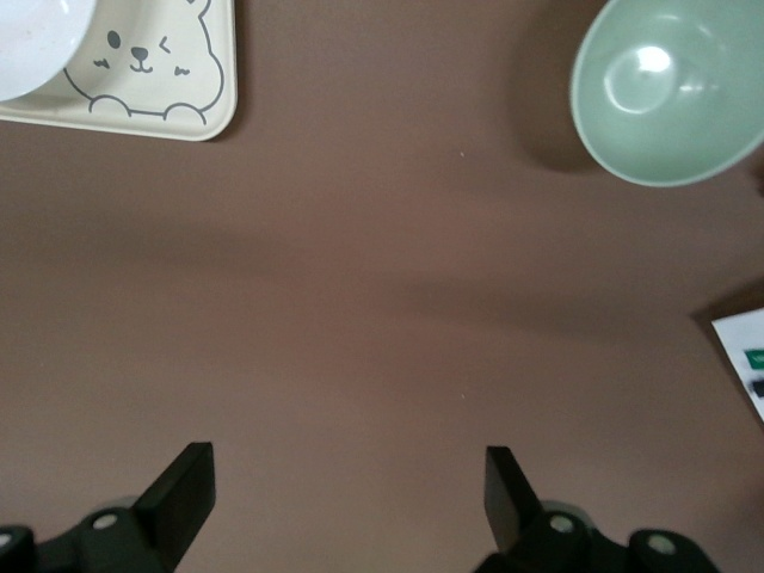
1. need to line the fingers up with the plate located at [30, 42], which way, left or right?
left
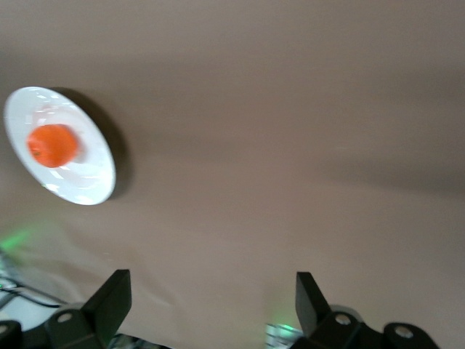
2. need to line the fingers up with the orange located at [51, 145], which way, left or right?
left
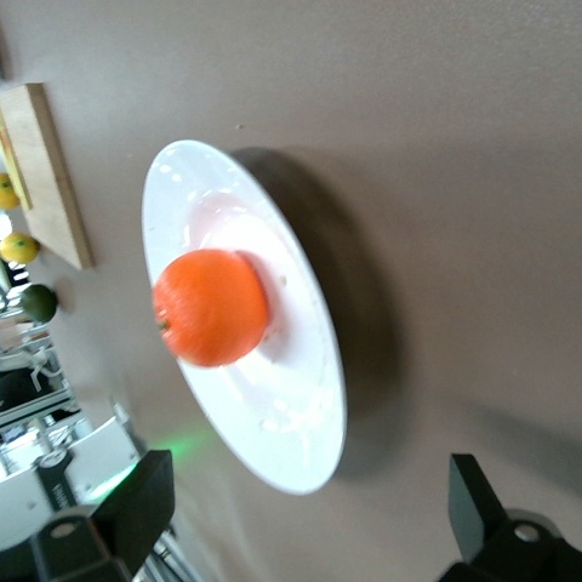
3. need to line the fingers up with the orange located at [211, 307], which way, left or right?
left
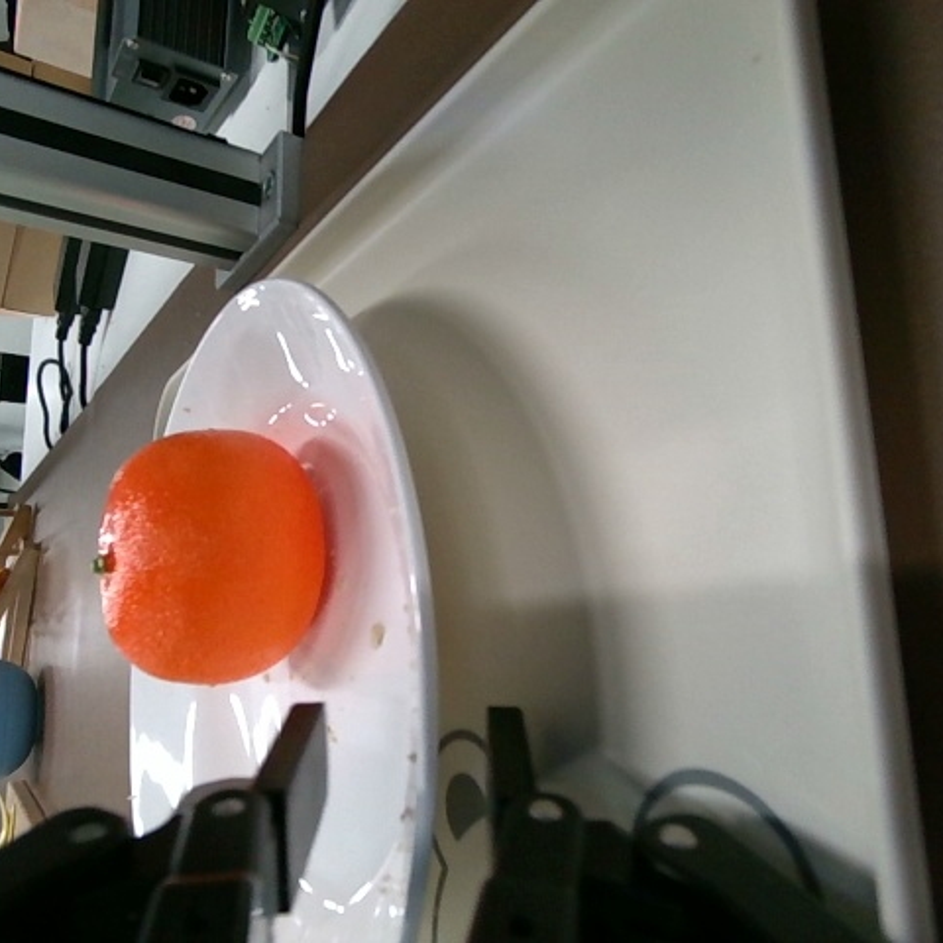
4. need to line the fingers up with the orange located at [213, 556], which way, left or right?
left
